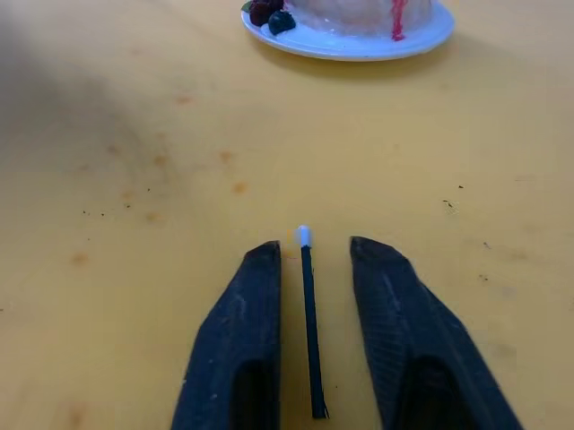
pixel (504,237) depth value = 10.8 cm
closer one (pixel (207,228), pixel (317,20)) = pixel (207,228)
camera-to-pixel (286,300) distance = 9.4 cm
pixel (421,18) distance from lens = 18.0 cm
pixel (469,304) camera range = 9.3 cm
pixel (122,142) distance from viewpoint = 14.0 cm
